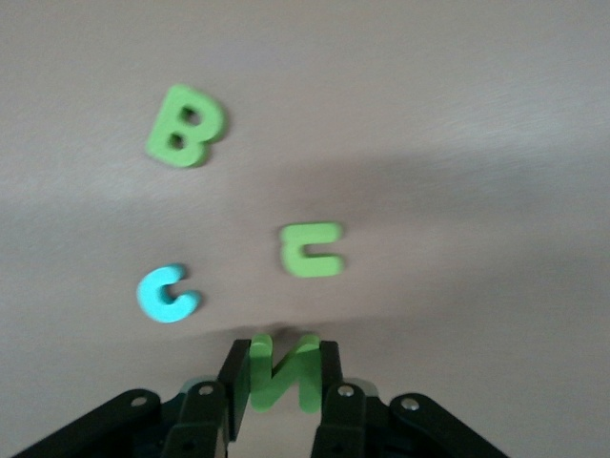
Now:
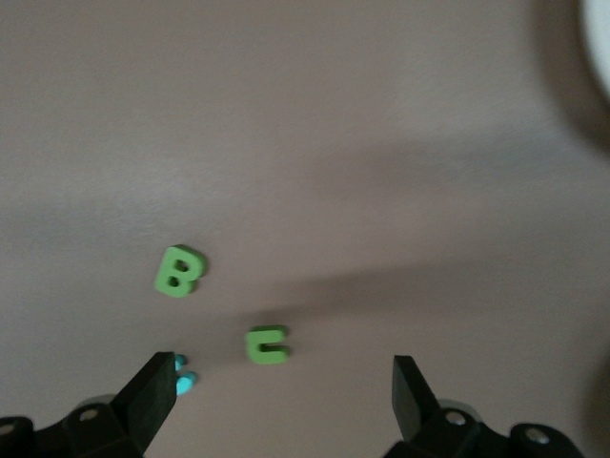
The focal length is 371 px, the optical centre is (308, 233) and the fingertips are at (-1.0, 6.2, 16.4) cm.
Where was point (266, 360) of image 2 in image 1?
[311, 271]
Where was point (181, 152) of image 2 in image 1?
out of view
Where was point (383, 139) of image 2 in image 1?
out of view
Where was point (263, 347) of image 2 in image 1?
[308, 251]
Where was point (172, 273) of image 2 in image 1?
[176, 127]
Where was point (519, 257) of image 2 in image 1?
out of view
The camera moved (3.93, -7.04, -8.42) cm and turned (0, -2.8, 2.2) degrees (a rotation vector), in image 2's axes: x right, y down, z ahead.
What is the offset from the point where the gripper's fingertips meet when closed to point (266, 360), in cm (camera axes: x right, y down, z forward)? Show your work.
In image 1: (311, 271)
Lens distortion: small
With the camera's turn undone = (311, 271) rotated by (0, 2.8, -2.2) degrees = (331, 271)
Disparity in y = 271 − 360 = -89 px
Pixels from centre = 271 − 233 = 38 px
Depth = (focal length × move down − pixels from centre × move ahead) / disparity = (371 × (-7.04) − 38 × (-8.42)) / (-89) = (-2611.84 − (-319.96)) / (-89) = -2291.88 / (-89) = 25.8 cm
Right of the camera = (x − centre x) × depth / focal length = (266 − 308) × 25.8 / 371 = -2.9 cm
Down from the camera = (y − centre y) × depth / focal length = (360 − 233) × 25.8 / 371 = 8.8 cm
Offset = (right, down, depth) − fingertips = (-2.9, 8.8, 25.8) − (-1.0, 6.2, 16.4) = (-1.9, 2.6, 9.4) cm
If I closed now, would that point be between the fingertips? no
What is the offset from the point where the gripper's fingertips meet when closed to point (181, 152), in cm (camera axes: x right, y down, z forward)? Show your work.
In image 1: out of view, so can't triangulate
Estimated depth ≈ 23.7 cm
Right of the camera = (x − centre x) × depth / focal length = (181 − 308) × 23.7 / 371 = -8.1 cm
Down from the camera = (y − centre y) × depth / focal length = (152 − 233) × 23.7 / 371 = -5.2 cm
Offset = (right, down, depth) − fingertips = (-8.1, -5.2, 23.7) − (-1.0, 6.2, 16.4) = (-7.1, -11.4, 7.3) cm
If I closed now, would that point be between the fingertips? no
